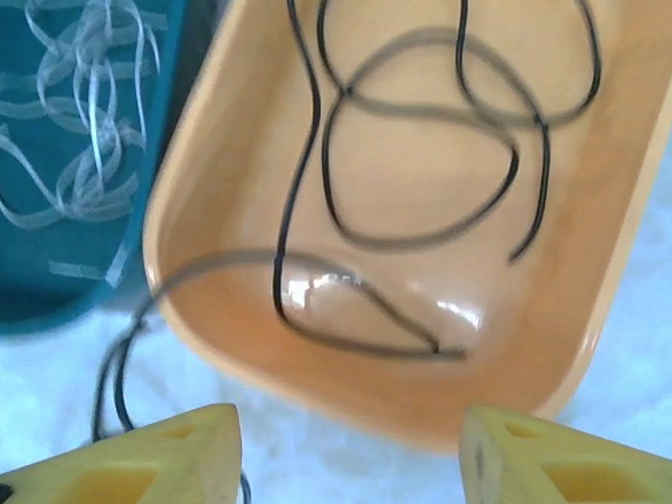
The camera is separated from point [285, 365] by 204mm.
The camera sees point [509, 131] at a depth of 243mm.
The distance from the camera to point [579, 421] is 238mm.
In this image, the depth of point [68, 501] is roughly 64mm.
